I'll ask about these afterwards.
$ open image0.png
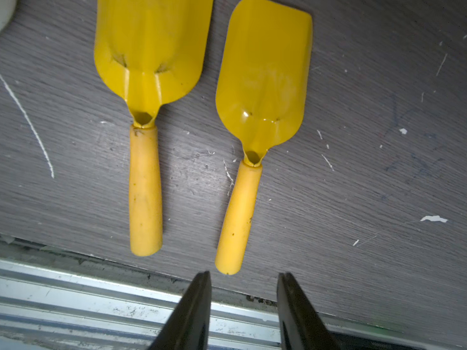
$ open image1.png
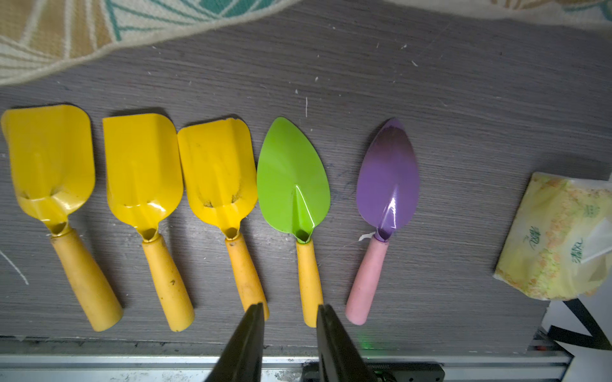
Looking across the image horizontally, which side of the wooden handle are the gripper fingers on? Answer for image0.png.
Right
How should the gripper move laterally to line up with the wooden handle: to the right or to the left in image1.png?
Left
